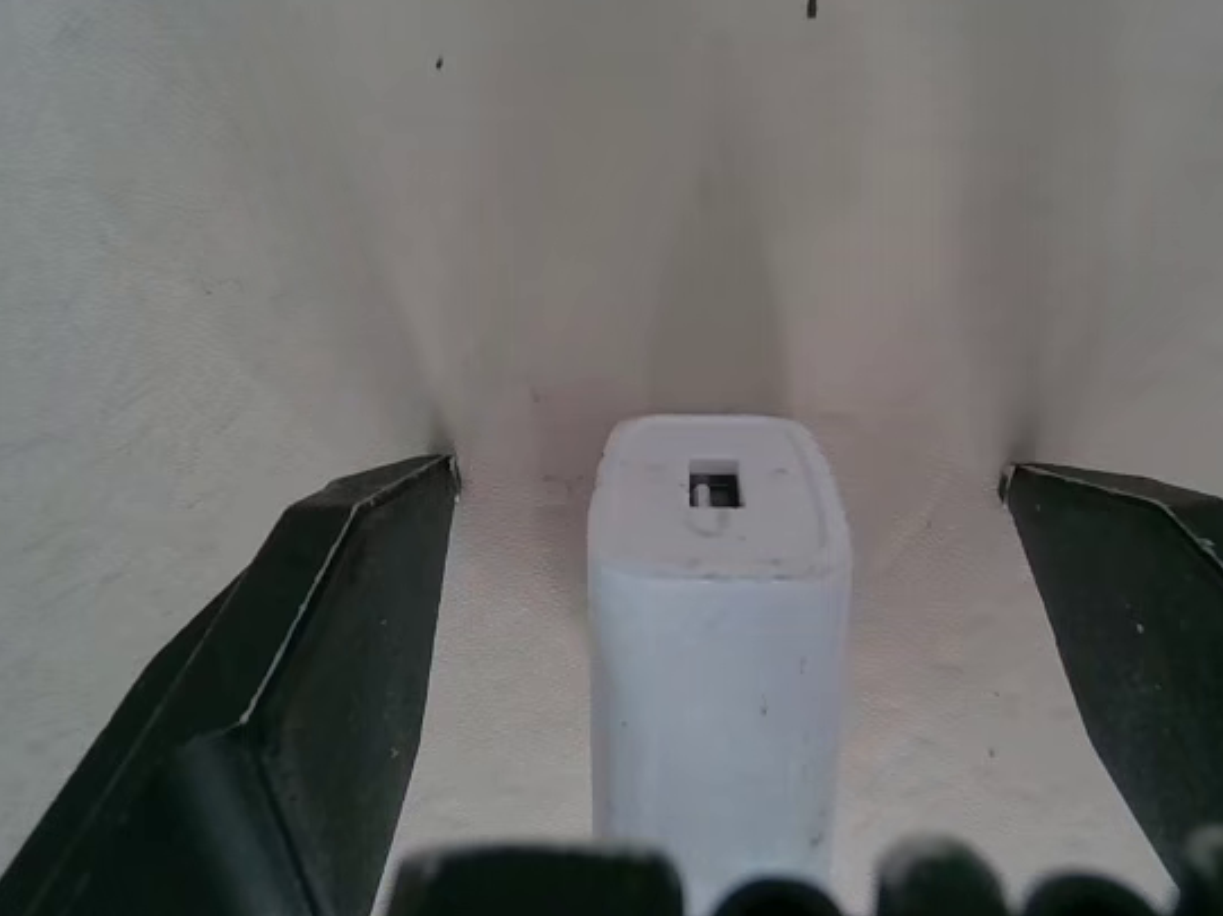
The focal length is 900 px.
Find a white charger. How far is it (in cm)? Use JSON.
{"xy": [715, 516], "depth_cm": 8.0}
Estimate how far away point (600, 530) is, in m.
0.078
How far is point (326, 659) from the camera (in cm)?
6.5
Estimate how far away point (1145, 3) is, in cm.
9.1
